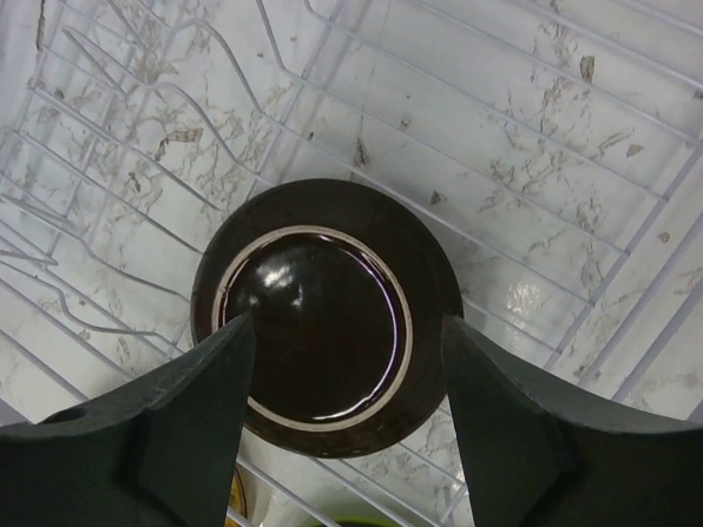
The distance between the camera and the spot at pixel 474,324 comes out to 26.6 cm.
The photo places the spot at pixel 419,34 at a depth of 25.6 cm.
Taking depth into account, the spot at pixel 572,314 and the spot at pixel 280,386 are 16.5 cm apart.
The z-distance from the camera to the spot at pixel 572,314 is 25.2 cm.
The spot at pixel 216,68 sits 28.9 cm from the camera.
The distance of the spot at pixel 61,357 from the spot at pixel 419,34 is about 33.9 cm.
